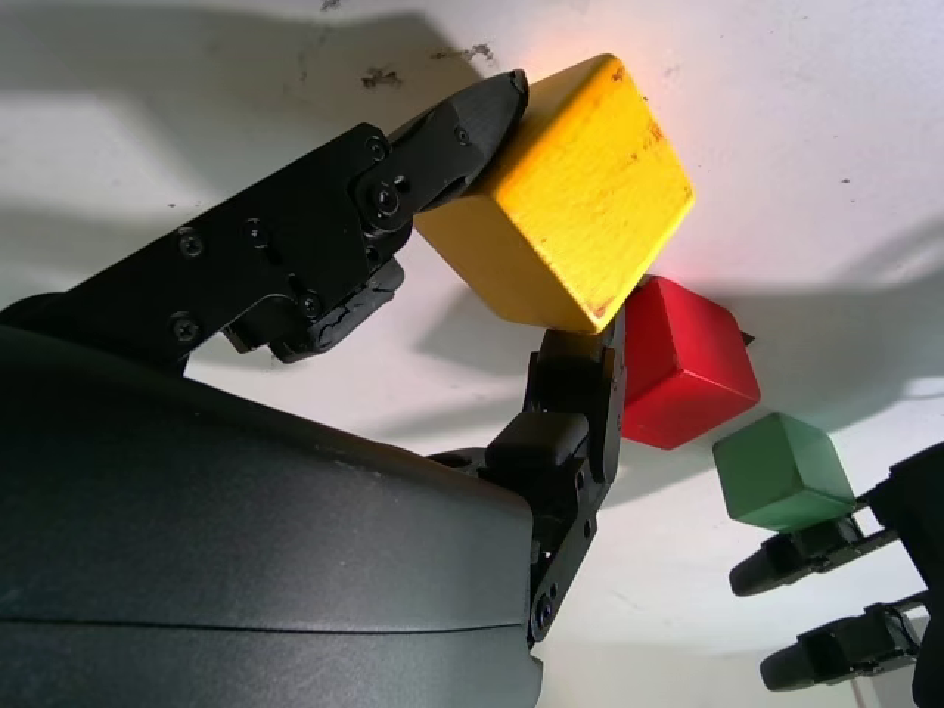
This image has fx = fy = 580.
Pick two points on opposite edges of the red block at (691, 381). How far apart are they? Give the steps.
Real span: about 5.9 cm
Edge pixels: (691, 439), (693, 293)
Span in the image = sqrt((693 - 691)^2 + (439 - 293)^2) = 146 px
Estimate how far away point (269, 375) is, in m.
0.281
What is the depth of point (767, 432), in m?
0.314
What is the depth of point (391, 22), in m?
0.154
